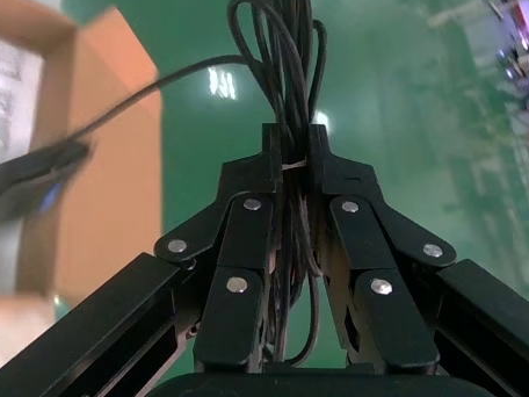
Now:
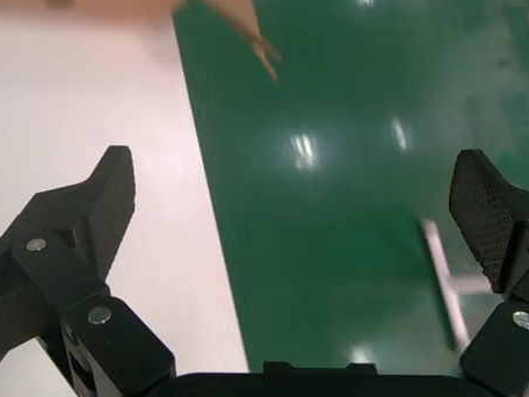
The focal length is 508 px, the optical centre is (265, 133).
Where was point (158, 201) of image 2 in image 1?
out of view
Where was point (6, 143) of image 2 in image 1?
out of view
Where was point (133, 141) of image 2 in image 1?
out of view
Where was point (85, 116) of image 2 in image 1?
out of view
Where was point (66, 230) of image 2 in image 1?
on the gripper
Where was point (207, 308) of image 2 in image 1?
out of view
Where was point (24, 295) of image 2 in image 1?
on the gripper
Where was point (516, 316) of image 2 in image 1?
on the gripper
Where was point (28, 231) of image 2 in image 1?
on the gripper
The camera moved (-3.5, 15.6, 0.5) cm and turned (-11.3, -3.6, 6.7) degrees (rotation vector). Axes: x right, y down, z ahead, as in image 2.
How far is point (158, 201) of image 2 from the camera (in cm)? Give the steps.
Same point in image 1: out of view, so can't triangulate
Estimated depth ≈ 38.0 cm
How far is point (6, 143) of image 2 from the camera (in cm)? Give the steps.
Same point in image 1: out of view, so can't triangulate
Estimated depth ≈ 32.6 cm
